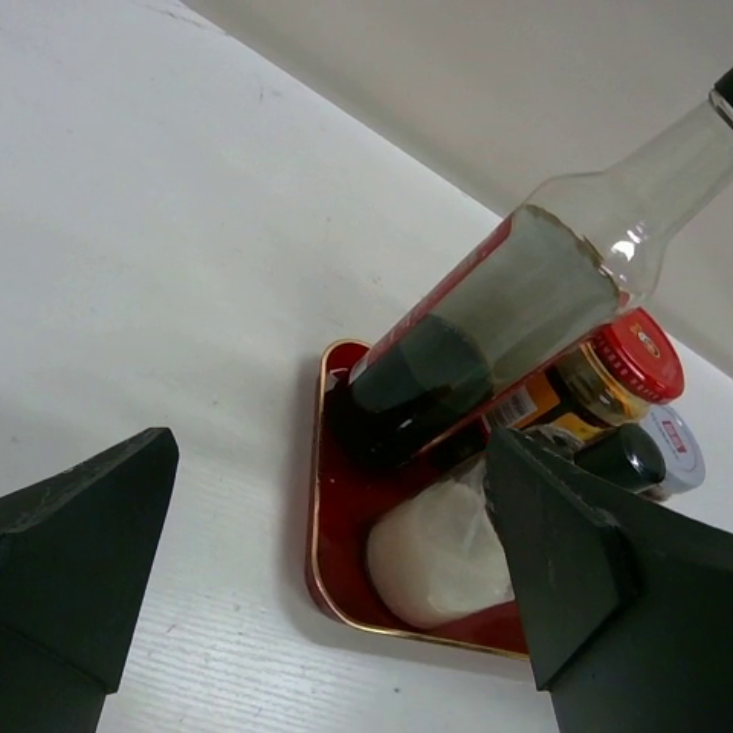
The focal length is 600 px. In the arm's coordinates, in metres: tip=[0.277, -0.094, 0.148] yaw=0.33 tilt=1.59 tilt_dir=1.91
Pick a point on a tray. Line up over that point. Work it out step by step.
Tray: pixel (350, 497)
Spot straight below the gripper: (146, 602)
Error right in the image: about 0.091 m
Error up in the image: about 0.072 m
Image right, in the arm's axes = (cos(yaw), sin(yaw)) = (cos(0.33), sin(0.33)) = (0.946, 0.324)
Image up, in the arm's axes = (-sin(yaw), cos(yaw)) = (-0.324, 0.946)
Move = error right * image right + error up * image up = 0.091 * (0.946, 0.324) + 0.072 * (-0.324, 0.946) = (0.063, 0.098) m
New position = tip + move = (0.277, -0.094) + (0.063, 0.098) = (0.340, 0.004) m
Length of the move = sqrt(0.063^2 + 0.098^2) = 0.117 m
Lined up to begin with (within 0.02 m)? 0.117 >= 0.02, so no
